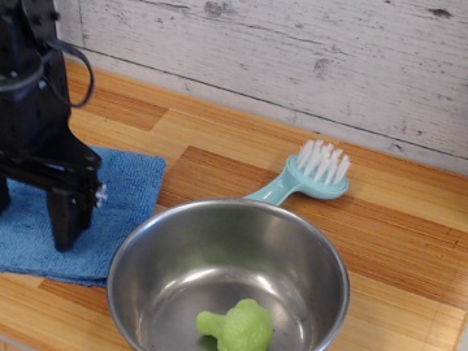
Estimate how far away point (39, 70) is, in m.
0.393
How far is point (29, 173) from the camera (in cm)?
43.4
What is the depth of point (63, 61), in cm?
42.1
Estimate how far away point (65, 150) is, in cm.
41.9
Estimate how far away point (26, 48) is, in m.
0.388
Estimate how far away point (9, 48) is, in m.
0.376
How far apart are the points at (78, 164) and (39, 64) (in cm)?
5.4
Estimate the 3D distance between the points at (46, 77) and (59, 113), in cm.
2.8
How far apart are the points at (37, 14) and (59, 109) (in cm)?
6.7
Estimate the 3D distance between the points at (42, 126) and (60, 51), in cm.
4.1
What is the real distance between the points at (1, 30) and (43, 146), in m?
0.072
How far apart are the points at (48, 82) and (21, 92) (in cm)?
2.4
